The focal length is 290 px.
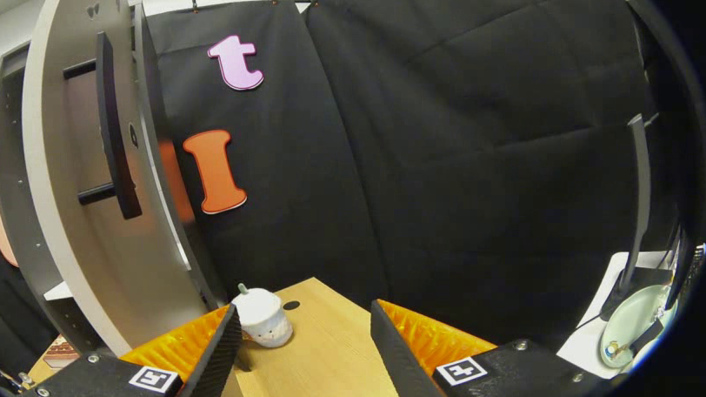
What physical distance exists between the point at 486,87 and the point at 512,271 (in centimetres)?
56.6

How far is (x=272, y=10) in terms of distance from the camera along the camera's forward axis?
1.04 m

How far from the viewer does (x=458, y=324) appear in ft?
2.73

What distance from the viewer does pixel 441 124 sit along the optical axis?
0.79 metres

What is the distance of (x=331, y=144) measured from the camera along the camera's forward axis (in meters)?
1.05

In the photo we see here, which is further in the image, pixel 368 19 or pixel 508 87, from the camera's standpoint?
pixel 368 19

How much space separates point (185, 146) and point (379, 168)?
685 mm

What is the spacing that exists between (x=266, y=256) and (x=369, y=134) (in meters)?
0.63

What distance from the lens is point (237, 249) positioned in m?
0.81

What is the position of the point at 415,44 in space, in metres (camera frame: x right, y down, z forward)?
(0.232, -0.558, 0.770)

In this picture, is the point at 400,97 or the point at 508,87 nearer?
the point at 508,87

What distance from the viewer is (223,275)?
778 mm

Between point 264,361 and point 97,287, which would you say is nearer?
point 97,287

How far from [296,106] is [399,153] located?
43.5 centimetres

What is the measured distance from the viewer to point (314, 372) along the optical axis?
1.499ft

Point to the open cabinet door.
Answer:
[76,148]

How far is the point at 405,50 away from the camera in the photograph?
0.81m

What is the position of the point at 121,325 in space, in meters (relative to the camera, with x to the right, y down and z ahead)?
(-0.130, 0.092, 0.105)
